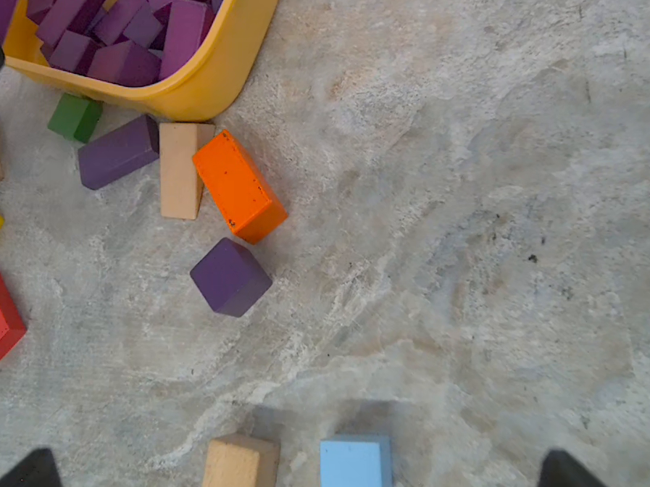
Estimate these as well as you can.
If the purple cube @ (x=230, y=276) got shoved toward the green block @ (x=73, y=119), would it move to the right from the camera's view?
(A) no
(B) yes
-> A
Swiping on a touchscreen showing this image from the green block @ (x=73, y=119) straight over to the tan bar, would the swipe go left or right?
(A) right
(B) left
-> A
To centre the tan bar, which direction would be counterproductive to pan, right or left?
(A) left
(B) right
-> B
